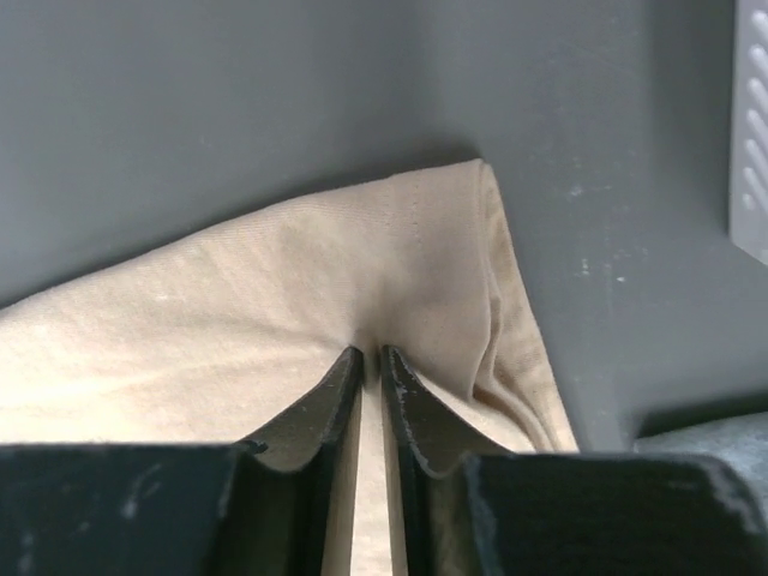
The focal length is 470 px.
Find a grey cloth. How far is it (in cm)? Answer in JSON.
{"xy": [737, 441], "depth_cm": 13.3}
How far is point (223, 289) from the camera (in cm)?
14.4
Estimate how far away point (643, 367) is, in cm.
14.1
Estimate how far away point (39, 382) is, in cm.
16.5
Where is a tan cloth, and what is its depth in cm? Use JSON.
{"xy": [187, 342], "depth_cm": 15.3}
